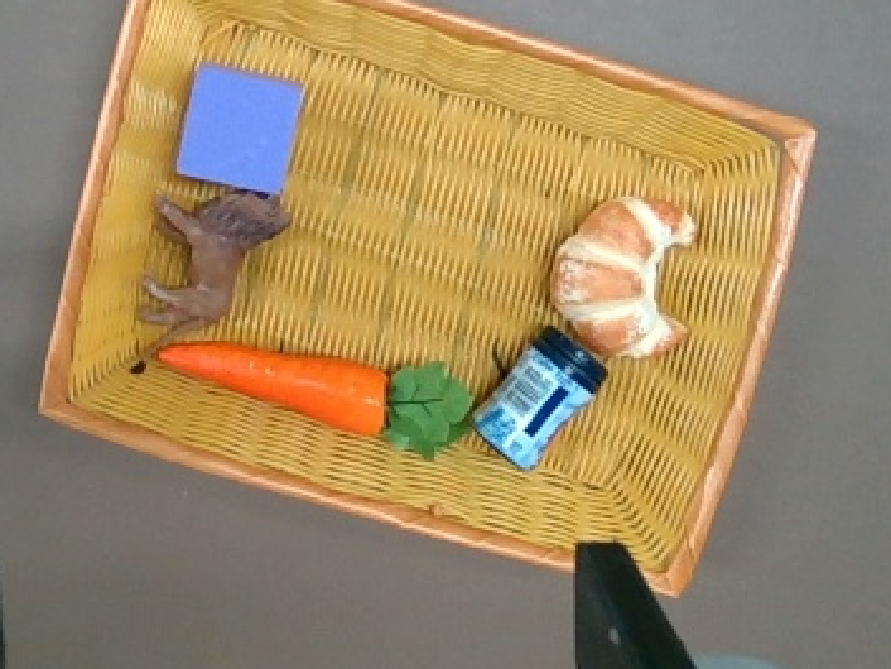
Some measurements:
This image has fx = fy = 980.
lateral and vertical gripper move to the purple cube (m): 0.048 left, then 0.061 up
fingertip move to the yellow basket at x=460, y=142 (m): 0.078 right, then 0.046 up, then 0.437 forward
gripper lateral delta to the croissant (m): 0.157 right
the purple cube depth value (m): 0.529
